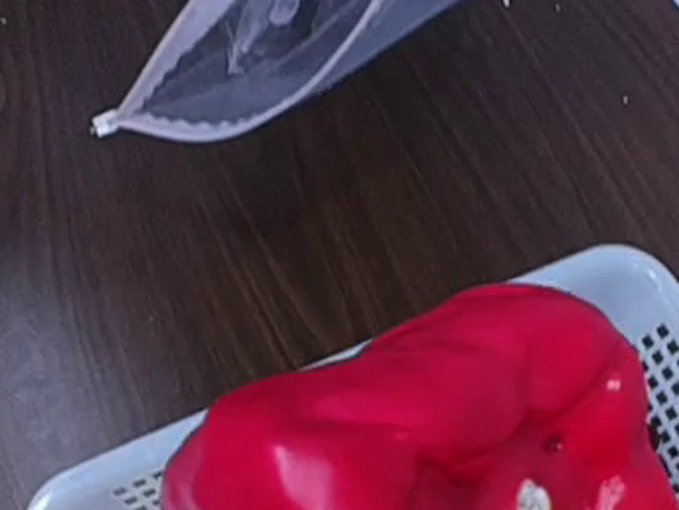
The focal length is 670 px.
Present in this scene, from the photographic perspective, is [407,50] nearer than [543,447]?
No

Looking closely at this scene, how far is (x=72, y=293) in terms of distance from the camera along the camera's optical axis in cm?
42.1

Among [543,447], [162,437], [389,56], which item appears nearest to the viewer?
[543,447]

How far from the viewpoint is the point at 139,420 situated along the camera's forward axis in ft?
1.27

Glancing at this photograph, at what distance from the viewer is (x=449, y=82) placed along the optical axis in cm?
50.2

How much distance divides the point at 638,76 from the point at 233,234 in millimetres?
357

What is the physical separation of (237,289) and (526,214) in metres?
0.20

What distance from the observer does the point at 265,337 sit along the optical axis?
41.3cm

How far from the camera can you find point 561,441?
86 millimetres

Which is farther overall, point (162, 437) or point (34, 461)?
point (34, 461)

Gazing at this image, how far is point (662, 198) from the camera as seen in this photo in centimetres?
46.1

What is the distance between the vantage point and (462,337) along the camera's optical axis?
8.7 cm

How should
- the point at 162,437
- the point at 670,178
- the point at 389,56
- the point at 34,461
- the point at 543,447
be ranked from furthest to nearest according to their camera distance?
1. the point at 389,56
2. the point at 670,178
3. the point at 34,461
4. the point at 162,437
5. the point at 543,447

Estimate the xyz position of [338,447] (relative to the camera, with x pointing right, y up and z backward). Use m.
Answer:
(0.000, -0.021, -0.071)

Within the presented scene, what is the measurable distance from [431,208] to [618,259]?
0.16 m

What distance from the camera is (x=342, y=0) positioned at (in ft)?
0.88

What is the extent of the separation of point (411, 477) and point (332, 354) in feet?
1.11

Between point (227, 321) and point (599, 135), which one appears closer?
point (227, 321)

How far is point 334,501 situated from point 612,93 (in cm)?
51.5

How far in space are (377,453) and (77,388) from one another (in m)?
0.37

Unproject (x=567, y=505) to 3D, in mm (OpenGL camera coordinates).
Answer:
(29, -34, -81)

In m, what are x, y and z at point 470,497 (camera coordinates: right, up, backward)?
(0.015, -0.029, -0.076)

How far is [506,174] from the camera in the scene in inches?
18.37
